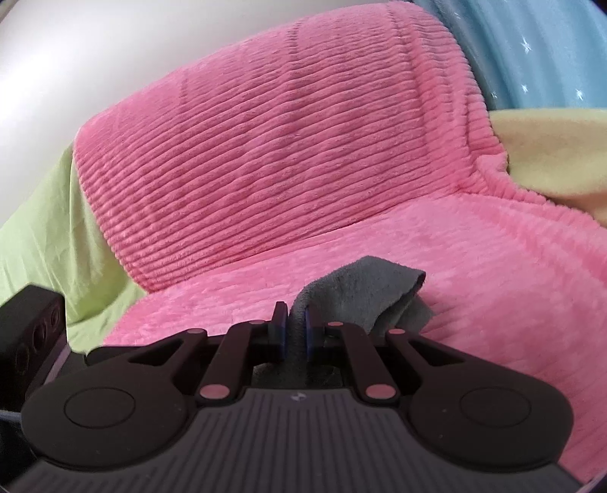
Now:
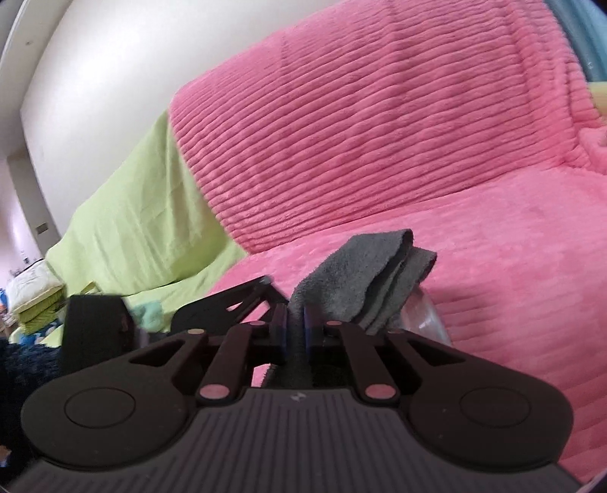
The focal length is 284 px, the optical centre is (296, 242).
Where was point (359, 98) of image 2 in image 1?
[250, 137]
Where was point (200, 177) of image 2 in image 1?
[99, 215]
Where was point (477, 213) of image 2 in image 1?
[364, 246]
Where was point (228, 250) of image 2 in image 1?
[128, 289]
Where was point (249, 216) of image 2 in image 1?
[145, 255]
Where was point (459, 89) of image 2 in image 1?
[351, 126]
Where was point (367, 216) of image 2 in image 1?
[256, 254]
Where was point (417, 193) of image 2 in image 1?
[306, 230]
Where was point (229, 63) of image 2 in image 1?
[133, 99]
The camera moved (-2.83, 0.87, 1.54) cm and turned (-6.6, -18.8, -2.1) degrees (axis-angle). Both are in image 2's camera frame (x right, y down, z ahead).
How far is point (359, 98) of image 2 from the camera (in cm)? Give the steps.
Same point in image 1: (250, 137)
Lens distortion: too large to triangulate
Depth by eye ≈ 41.8 cm
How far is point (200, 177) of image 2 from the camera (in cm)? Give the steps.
Same point in image 1: (99, 215)
Lens distortion: too large to triangulate
Depth by eye ≈ 57.6 cm
